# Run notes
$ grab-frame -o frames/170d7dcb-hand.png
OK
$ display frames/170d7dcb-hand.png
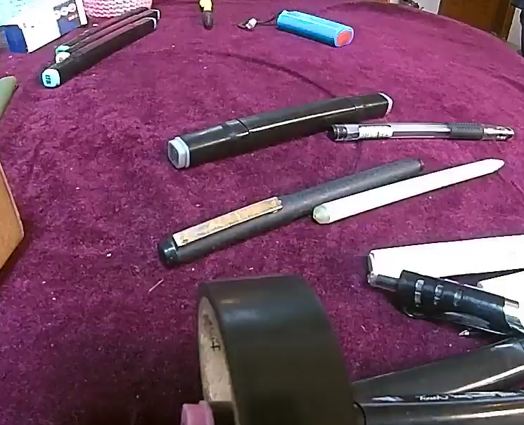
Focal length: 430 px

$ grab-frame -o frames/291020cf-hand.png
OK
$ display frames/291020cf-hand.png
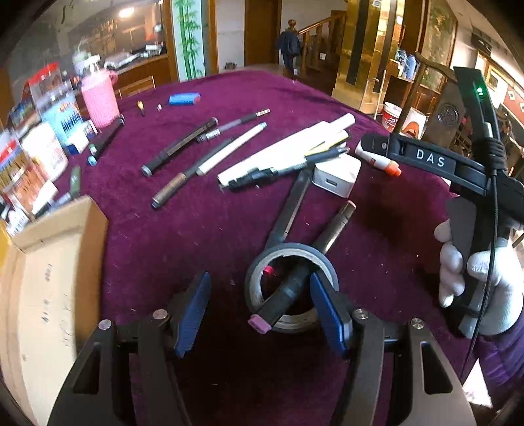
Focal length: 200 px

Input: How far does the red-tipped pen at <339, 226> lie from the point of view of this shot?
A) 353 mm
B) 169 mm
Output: B) 169 mm
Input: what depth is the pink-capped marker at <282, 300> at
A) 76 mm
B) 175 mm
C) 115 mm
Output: C) 115 mm
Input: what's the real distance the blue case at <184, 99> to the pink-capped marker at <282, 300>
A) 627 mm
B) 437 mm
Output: B) 437 mm
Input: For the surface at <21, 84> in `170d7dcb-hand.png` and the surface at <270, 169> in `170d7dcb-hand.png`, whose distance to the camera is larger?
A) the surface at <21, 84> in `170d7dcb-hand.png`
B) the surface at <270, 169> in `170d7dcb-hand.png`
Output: A) the surface at <21, 84> in `170d7dcb-hand.png`
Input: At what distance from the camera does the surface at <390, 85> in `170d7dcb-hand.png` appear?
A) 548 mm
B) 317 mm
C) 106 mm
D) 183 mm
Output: B) 317 mm
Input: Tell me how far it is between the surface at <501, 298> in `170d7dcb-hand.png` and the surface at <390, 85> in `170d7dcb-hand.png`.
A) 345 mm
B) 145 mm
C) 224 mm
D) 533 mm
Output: C) 224 mm
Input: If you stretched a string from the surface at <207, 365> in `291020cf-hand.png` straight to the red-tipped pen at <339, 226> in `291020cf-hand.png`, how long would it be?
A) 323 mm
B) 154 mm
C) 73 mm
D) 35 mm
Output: B) 154 mm
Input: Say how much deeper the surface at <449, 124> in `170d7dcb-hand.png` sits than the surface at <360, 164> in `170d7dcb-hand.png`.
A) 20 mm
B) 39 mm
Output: B) 39 mm
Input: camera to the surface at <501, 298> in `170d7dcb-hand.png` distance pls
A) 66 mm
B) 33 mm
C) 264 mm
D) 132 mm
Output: D) 132 mm
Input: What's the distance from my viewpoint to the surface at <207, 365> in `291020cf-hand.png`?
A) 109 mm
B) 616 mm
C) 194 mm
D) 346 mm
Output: A) 109 mm
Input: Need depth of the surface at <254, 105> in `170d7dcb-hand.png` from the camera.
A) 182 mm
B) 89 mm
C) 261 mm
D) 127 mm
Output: C) 261 mm
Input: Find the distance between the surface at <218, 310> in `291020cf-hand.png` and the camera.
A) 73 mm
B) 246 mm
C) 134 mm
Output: C) 134 mm
